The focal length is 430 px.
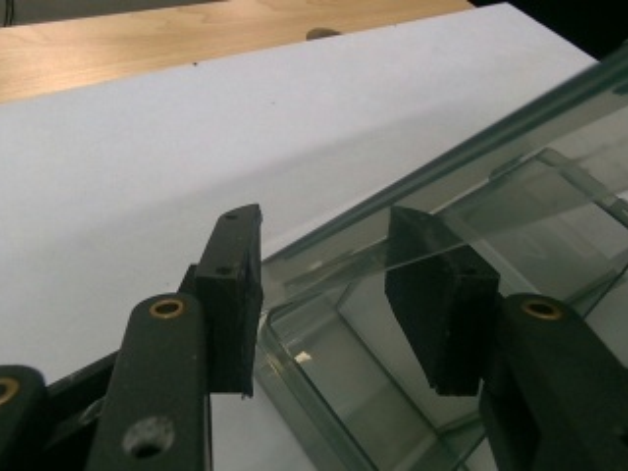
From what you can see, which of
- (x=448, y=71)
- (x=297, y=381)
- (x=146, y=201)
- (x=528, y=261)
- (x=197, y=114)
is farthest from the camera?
(x=448, y=71)

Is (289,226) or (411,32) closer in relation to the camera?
(289,226)

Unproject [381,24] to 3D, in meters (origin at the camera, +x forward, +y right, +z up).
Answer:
(0.424, 0.066, 0.208)

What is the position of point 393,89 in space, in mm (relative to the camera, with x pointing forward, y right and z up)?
(312, 57, 105)

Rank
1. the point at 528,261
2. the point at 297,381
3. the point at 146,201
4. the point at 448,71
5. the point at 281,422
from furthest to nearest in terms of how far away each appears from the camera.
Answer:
1. the point at 448,71
2. the point at 528,261
3. the point at 146,201
4. the point at 281,422
5. the point at 297,381

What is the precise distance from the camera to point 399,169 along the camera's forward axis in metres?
0.258

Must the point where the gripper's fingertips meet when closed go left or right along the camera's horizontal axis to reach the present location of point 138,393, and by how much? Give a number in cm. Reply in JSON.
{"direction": "left", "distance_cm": 2.3}

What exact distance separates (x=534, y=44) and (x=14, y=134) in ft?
1.490

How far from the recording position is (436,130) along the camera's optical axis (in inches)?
11.59

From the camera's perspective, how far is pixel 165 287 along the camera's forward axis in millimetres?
169

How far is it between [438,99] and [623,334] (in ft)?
0.640

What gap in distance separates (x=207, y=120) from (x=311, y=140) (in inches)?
2.39

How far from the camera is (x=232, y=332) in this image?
0.252 ft

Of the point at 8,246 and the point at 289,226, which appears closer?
the point at 8,246

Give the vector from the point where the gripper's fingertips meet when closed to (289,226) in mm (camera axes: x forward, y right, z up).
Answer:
(95, -14, 6)

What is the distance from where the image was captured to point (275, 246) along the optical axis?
0.650 feet

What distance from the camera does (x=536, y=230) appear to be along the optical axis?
0.685ft

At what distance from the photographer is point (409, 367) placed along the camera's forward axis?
17.6 centimetres

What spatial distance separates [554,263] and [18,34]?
34.8cm

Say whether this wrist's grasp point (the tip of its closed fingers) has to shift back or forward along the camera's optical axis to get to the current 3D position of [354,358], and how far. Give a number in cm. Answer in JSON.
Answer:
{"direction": "forward", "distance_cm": 6.3}

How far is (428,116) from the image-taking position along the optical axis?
30.3cm

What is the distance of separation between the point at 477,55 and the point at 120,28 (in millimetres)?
296

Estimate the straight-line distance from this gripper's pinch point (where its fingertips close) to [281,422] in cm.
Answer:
7.7

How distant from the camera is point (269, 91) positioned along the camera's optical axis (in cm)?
26.8

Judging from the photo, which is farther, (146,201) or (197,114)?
(197,114)

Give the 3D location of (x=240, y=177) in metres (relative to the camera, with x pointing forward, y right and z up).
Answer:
(0.217, -0.038, 0.030)

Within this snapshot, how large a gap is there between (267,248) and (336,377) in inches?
2.54
